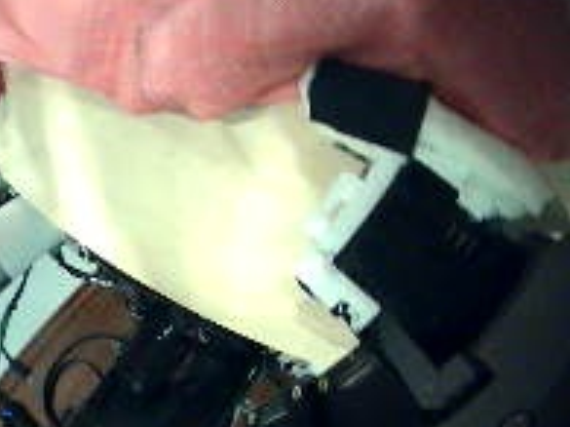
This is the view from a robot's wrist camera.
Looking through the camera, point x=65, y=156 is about 4 in away.
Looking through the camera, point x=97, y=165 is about 3 in away.
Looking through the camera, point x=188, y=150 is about 3 in away.
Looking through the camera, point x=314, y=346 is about 5 in away.
